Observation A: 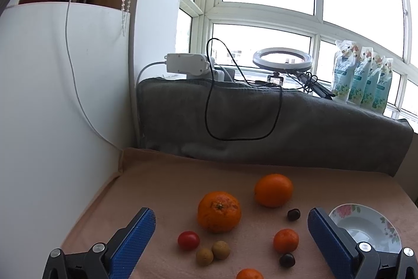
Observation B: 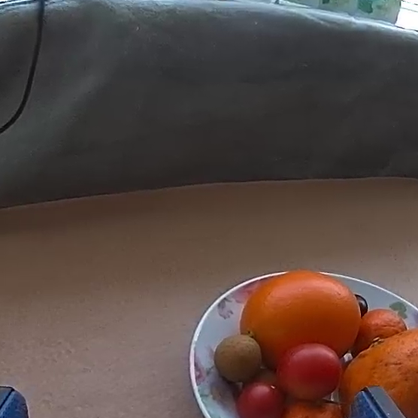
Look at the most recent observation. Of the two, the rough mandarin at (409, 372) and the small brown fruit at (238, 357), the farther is the small brown fruit.
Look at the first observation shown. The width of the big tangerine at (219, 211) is 7 centimetres.
